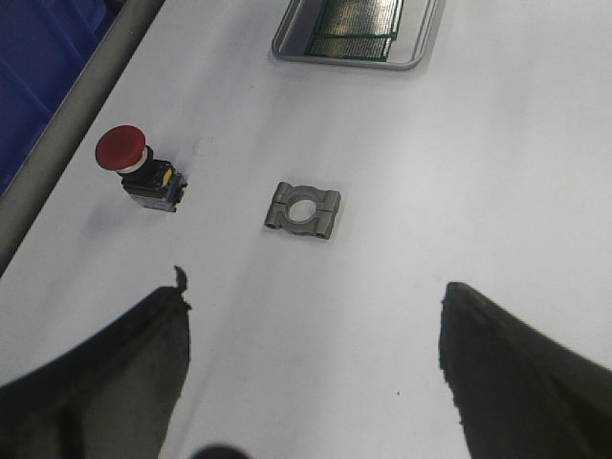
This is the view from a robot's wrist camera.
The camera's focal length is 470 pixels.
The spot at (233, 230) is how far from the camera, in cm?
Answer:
38.3 centimeters.
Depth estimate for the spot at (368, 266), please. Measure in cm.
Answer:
34.8 centimeters.
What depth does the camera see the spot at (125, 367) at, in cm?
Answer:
8.3 centimeters.
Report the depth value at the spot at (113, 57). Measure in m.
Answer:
0.460 meters.
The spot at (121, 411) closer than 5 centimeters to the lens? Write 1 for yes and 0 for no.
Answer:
0
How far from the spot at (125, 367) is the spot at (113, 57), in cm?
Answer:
44.3 centimeters.
